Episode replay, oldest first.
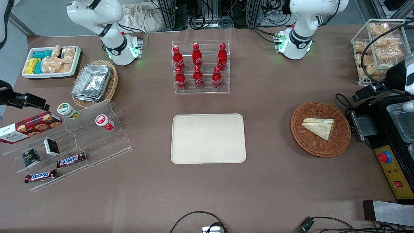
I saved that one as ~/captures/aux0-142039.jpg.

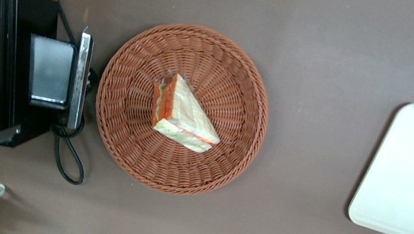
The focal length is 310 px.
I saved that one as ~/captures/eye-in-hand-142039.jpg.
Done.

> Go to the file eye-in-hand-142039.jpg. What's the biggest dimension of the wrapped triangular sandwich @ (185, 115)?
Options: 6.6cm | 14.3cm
14.3cm
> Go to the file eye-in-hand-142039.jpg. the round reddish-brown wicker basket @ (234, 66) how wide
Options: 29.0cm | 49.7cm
29.0cm
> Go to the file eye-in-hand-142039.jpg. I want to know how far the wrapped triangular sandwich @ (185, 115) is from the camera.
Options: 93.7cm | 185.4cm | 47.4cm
47.4cm
